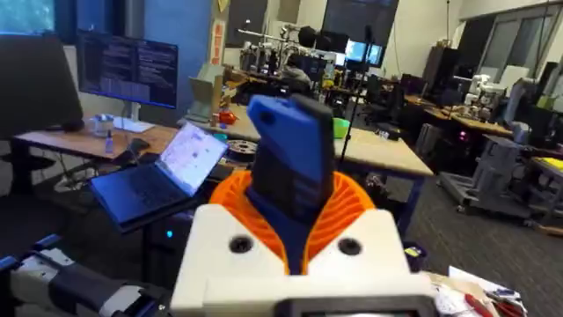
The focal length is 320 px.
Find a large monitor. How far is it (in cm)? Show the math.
Location: (127, 66)
Edges: (77, 60), (177, 77)
Span in pixels = sqrt((177 - 77)^2 + (77 - 60)^2) = 101 px
True span: about 60.1 cm
Distance = focal length * true span / span in pixels = 320 * 60.1 / 101 = 190.4 cm
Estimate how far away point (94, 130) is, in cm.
171.1
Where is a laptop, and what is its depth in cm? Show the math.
Location: (142, 189)
Edges: (106, 209), (221, 141)
Span in pixels = sqrt((221 - 106)^2 + (209 - 141)^2) = 134 px
True span: about 41.4 cm
Distance = focal length * true span / span in pixels = 320 * 41.4 / 134 = 98.9 cm
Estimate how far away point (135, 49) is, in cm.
178.4
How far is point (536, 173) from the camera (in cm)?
381.5
